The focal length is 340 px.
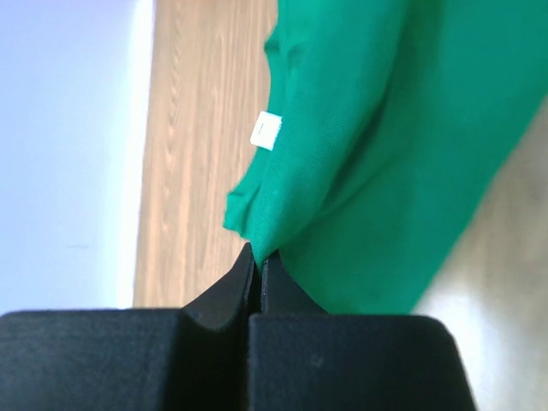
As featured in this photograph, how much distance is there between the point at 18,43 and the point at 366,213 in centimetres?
42.6

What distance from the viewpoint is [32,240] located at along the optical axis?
1.333 ft

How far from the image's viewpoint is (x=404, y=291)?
0.249 metres

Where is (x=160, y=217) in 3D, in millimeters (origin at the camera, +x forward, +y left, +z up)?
(445, 154, -10)

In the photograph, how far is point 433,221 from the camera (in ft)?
0.766

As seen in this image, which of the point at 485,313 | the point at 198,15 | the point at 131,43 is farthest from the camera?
the point at 131,43

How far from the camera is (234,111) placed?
14.64 inches

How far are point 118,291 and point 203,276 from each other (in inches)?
7.34

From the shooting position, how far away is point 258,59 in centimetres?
35.3

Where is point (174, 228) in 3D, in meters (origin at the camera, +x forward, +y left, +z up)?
(0.428, 0.130, -0.024)

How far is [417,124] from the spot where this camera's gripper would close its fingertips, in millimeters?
140

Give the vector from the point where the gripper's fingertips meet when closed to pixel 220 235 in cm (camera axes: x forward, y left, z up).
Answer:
(23.1, 5.7, -1.1)

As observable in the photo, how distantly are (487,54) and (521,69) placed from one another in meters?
0.023

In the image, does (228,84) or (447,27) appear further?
(228,84)

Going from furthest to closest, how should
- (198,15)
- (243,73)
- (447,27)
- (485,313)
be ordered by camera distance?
1. (198,15)
2. (243,73)
3. (485,313)
4. (447,27)

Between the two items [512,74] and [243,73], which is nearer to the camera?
[512,74]

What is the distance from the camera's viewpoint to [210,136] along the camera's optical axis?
39.3 cm

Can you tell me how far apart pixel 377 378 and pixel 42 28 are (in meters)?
0.512

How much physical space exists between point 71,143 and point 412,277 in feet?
1.410

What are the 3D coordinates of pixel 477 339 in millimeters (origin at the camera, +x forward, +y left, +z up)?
(235, -142, -92)

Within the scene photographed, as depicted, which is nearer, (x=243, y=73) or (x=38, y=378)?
(x=38, y=378)

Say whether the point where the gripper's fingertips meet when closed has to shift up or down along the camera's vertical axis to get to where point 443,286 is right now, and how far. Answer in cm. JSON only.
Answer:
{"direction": "down", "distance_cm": 3.9}

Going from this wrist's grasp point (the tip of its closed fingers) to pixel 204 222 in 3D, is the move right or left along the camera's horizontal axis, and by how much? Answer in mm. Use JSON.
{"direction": "left", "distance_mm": 79}

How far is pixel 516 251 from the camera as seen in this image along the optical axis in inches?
8.76

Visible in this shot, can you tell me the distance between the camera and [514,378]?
222 millimetres

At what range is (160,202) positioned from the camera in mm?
446
